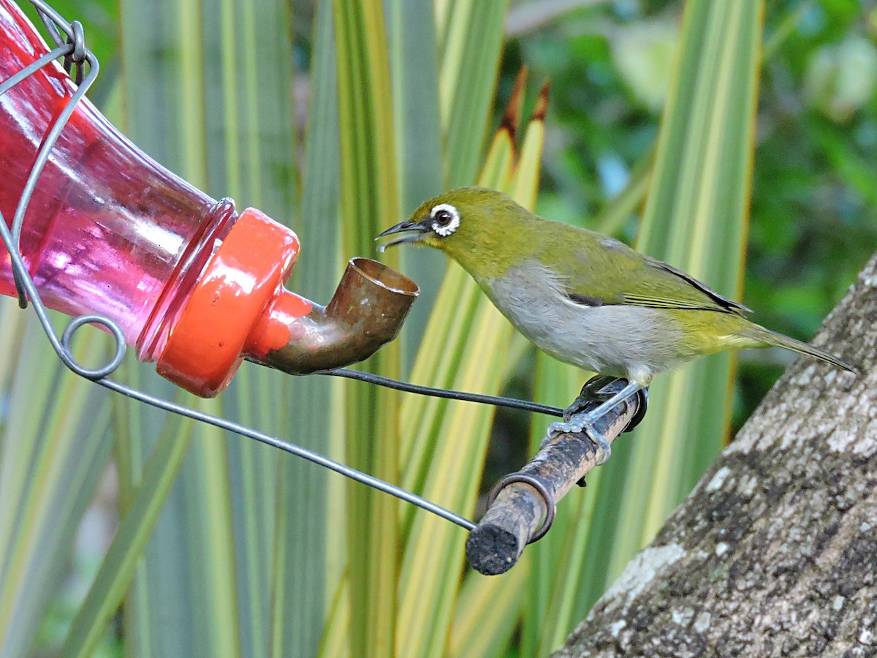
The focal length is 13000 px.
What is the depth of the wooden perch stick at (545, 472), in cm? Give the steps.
Opposite edges: (626, 383), (469, 563)
True size ≈ 5.0 cm
Size in pixels = sqrt((626 - 469)^2 + (563 - 383)^2) = 239 px
Depth = focal length * true size / size in pixels = 13000 * 5.0 / 239 = 272.0 cm
